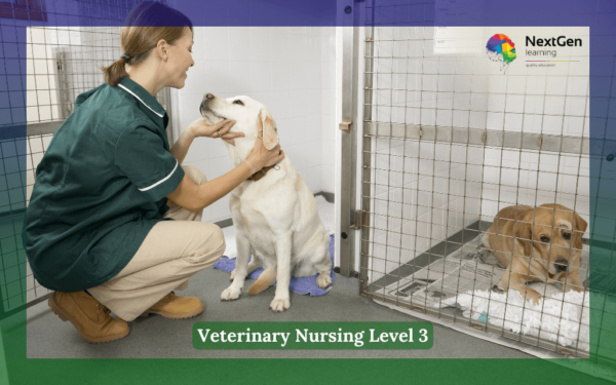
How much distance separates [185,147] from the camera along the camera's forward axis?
2.28 m

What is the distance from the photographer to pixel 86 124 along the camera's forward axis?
5.87ft

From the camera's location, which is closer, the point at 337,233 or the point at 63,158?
the point at 63,158

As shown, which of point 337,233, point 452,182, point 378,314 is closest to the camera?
point 378,314

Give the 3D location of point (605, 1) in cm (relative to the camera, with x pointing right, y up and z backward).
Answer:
(180, 116, -284)

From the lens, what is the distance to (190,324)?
221cm

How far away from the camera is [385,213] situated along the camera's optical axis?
8.72 feet

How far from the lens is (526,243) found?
250 cm

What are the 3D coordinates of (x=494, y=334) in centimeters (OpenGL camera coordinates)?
(84, -64, -211)

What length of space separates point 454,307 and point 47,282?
1.87m

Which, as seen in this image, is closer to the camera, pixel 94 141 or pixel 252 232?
pixel 94 141

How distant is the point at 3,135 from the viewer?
219 centimetres

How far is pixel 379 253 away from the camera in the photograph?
2.63 m

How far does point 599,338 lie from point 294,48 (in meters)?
3.11

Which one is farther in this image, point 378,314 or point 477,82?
point 477,82

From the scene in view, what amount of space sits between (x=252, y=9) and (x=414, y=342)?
2758 mm

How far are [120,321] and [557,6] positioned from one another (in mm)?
3129

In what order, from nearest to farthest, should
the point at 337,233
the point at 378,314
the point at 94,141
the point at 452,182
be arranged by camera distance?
the point at 94,141 < the point at 378,314 < the point at 337,233 < the point at 452,182

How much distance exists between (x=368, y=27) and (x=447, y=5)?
45 cm

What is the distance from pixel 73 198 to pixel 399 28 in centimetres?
183

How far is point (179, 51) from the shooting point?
1.96 meters

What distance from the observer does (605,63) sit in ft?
9.48

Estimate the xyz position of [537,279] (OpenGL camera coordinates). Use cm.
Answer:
(127, -48, -259)
